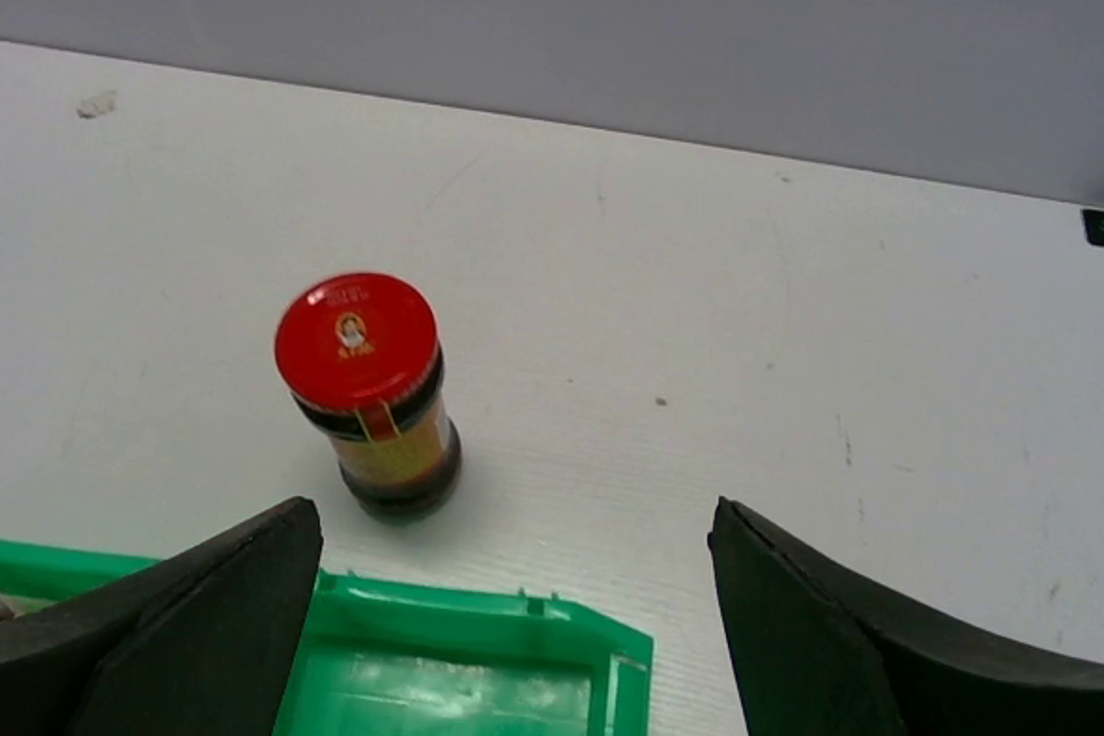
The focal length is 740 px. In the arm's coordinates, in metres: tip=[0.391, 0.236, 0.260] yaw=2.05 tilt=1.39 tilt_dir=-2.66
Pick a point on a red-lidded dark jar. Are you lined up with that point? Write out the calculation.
Red-lidded dark jar: at (360, 358)
Where the gripper would land if lowered straight down: (535, 703)
Offset right in the image: about -0.069 m
Offset up in the image: about 0.109 m
Image right, in the arm's axes = (cos(yaw), sin(yaw)) = (cos(2.05), sin(2.05)) = (-0.461, 0.887)
Image up, in the arm's axes = (-sin(yaw), cos(yaw)) = (-0.887, -0.461)
Move = offset right * image right + offset up * image up = -0.069 * (-0.461, 0.887) + 0.109 * (-0.887, -0.461) = (-0.065, -0.111) m
Target = tip + move = (0.391, 0.236) + (-0.065, -0.111) = (0.326, 0.125) m
Length of the move = sqrt((-0.065)^2 + (-0.111)^2) = 0.129 m
Lined up (within 0.02 m)? 0.129 >= 0.02, so no
